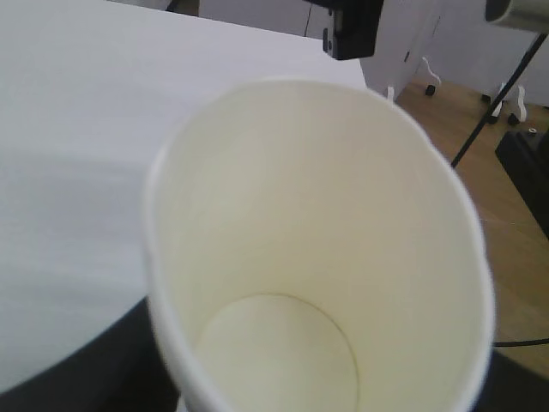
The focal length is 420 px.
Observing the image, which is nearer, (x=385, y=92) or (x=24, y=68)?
(x=24, y=68)

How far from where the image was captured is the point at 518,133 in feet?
1.18

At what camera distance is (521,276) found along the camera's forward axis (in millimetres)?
1285

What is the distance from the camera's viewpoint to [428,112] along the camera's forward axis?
1.83 meters

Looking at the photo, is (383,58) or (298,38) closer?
(298,38)

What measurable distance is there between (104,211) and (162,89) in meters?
0.15

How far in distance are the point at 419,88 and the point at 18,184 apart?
6.478 feet

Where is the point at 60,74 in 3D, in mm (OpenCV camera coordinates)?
(-176, -96, 349)

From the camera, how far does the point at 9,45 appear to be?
0.37 m

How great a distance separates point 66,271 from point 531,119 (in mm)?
2189

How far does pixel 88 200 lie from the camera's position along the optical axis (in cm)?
25.3

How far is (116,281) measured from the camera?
0.708ft

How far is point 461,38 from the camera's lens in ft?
6.04

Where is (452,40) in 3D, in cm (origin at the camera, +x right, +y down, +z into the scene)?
(77.5, -65.8, 185.5)

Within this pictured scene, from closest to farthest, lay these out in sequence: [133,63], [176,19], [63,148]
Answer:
1. [63,148]
2. [133,63]
3. [176,19]

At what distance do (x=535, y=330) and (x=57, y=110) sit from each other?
4.203ft

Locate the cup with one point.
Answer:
(326, 233)

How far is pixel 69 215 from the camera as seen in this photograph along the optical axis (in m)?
0.24
